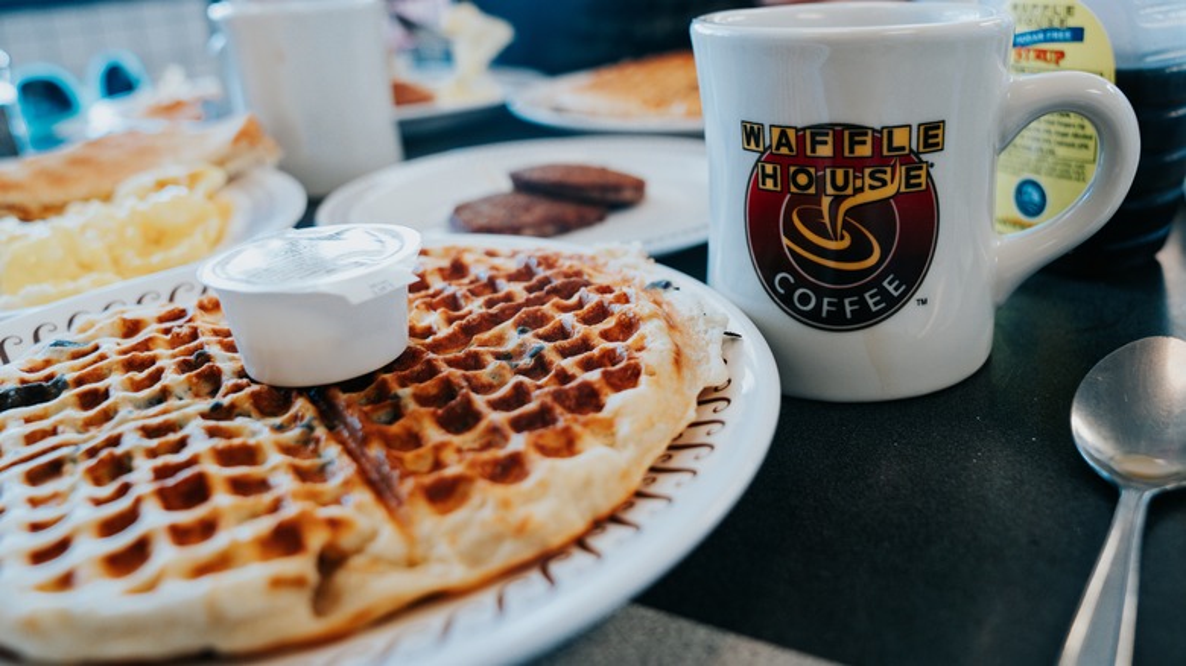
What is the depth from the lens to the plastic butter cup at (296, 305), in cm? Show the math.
Opposite edges: (198, 279), (416, 279)
Actual span across the line of sight ~ 5.4 cm
Span in the image = 416 - 198 = 218 px
Focal length ~ 1210 px
Depth = focal length * actual span / span in the image = 1210 * 5.4 / 218 = 30.0 cm
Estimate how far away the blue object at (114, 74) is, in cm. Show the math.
Opposite edges: (87, 79), (148, 79)
Actual span across the line of sight ~ 5.2 cm
Span in the image = 148 - 87 = 61 px
Depth = focal length * actual span / span in the image = 1210 * 5.2 / 61 = 103.1 cm
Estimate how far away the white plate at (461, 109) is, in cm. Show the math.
Opposite edges: (399, 106), (533, 82)
Actual span across the line of sight ~ 8.5 cm
Span in the image = sqrt((533 - 399)**2 + (106 - 82)**2) = 136 px
Depth = focal length * actual span / span in the image = 1210 * 8.5 / 136 = 75.6 cm
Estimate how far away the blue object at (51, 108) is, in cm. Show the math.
Opposite edges: (43, 63), (43, 150)
Actual span across the line of sight ~ 6.1 cm
Span in the image = 150 - 63 = 87 px
Depth = focal length * actual span / span in the image = 1210 * 6.1 / 87 = 84.8 cm
